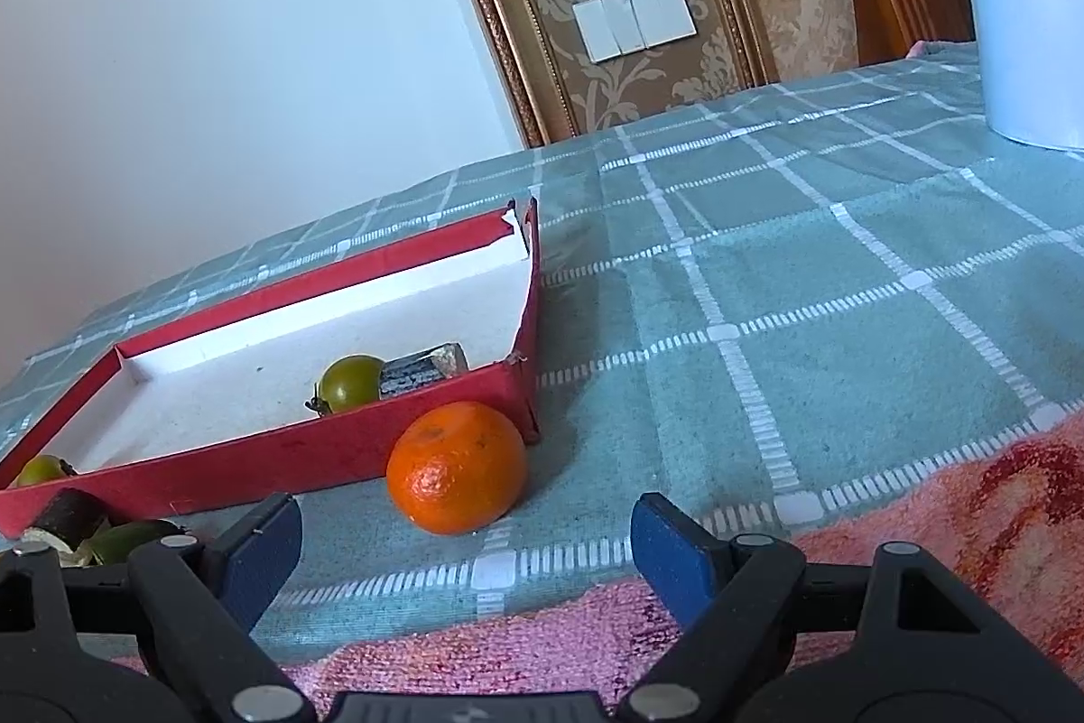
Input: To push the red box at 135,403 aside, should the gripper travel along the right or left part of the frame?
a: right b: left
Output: b: left
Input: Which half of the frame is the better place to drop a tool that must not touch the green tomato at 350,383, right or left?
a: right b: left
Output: a: right
